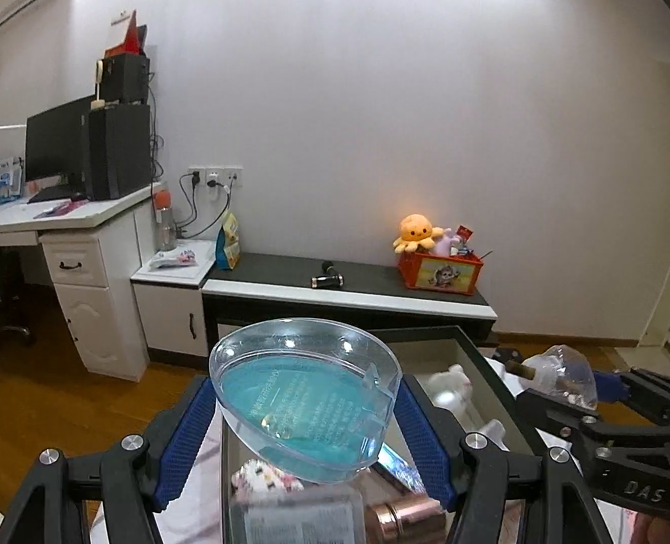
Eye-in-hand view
Between the spot at pixel (x=396, y=161) and the rose-gold capped bottle near (x=334, y=524), the one more in the foreground is the rose-gold capped bottle near (x=334, y=524).
The distance from the camera to the spot at pixel (x=428, y=256) is 119.3 centimeters.
The depth gap between the spot at pixel (x=388, y=318) and the farther spot at pixel (x=262, y=213) is 19.0 centimeters.
